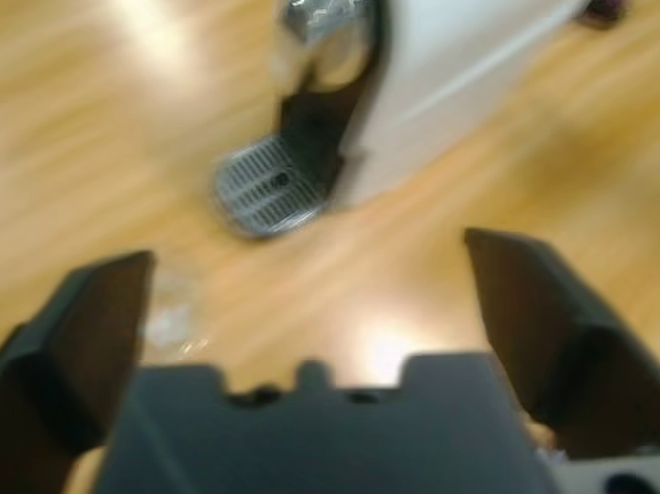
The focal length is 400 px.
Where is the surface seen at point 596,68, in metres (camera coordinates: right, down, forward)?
(0.290, -0.194, 0.468)

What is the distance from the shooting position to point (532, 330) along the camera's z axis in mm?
88

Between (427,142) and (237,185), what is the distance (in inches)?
6.35

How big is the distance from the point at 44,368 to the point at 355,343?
0.908 ft

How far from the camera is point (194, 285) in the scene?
1.050 feet

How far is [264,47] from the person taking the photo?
1.350 feet

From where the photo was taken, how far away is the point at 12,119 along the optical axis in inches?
13.49

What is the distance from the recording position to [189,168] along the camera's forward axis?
1.165 ft

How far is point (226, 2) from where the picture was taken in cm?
42.4

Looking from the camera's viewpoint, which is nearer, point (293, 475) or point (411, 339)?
point (293, 475)

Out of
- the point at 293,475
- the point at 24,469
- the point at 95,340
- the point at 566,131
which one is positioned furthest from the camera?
the point at 566,131

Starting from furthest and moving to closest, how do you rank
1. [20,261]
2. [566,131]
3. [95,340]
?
[566,131], [20,261], [95,340]

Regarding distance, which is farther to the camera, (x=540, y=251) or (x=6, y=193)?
(x=6, y=193)

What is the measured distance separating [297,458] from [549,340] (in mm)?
61

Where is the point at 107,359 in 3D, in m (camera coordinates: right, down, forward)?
(-0.051, 0.026, 0.086)

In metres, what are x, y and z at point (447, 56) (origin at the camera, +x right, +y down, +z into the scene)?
(0.064, -0.104, 0.233)

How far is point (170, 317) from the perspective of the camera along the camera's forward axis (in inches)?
12.12

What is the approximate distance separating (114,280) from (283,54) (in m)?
0.179

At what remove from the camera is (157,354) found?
297 mm

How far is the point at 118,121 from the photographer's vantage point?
35.9 centimetres

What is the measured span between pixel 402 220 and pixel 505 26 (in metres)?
0.165

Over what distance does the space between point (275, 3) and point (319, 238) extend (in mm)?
263

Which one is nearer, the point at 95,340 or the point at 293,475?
the point at 293,475
